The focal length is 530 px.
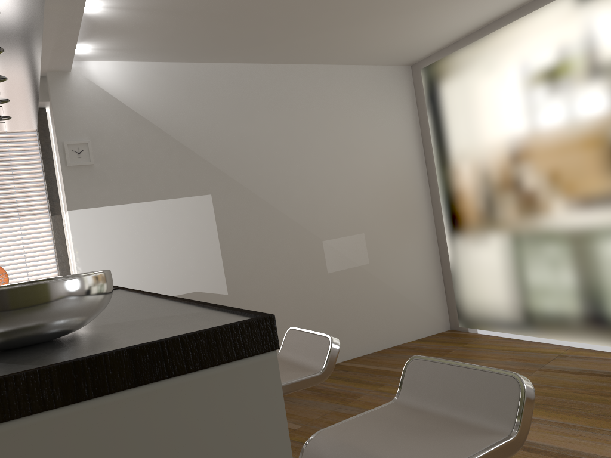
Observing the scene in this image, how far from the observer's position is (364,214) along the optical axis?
506 centimetres

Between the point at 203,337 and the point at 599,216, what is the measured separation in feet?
12.7

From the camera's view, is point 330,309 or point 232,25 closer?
point 232,25

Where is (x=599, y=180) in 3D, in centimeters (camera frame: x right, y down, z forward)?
(213, -35, 384)

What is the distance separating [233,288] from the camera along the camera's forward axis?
4.40 metres

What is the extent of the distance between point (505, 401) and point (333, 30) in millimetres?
3508

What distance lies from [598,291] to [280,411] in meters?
3.87

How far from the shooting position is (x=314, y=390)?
162 inches

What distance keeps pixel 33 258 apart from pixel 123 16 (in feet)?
6.34

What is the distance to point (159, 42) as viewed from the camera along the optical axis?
385 centimetres

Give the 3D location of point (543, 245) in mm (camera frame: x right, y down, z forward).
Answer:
(1945, 139, 4318)

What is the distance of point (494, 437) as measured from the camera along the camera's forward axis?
1.16 m

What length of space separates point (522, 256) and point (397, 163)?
150 cm

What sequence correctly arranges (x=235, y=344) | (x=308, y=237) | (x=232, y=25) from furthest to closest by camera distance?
(x=308, y=237) > (x=232, y=25) > (x=235, y=344)

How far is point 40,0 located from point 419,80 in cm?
444

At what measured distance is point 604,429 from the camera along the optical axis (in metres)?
2.74

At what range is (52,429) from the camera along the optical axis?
2.17ft

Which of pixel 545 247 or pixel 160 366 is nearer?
pixel 160 366

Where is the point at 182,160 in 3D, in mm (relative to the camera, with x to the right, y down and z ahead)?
(-996, -557, 4276)

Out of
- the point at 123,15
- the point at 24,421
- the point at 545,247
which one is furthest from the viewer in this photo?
the point at 545,247

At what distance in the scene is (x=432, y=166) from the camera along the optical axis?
17.6 ft

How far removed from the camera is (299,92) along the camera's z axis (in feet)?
15.8
